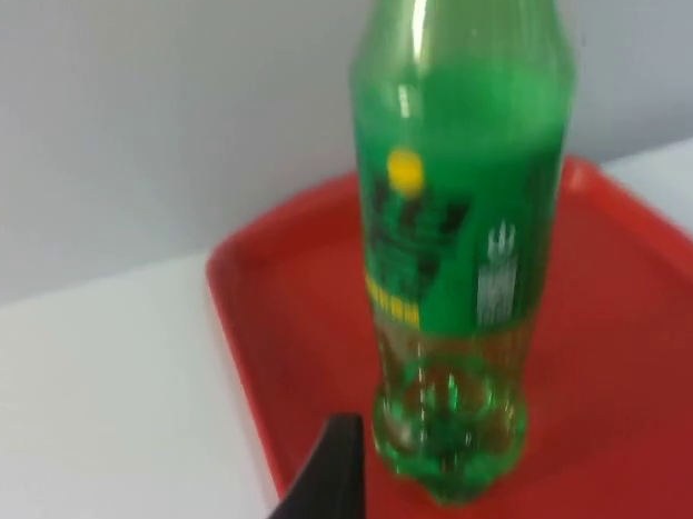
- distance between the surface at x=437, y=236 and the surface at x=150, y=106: 22 cm
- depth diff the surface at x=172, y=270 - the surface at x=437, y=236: 22 cm
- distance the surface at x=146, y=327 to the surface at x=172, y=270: 5 cm
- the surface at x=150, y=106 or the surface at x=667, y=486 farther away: the surface at x=150, y=106
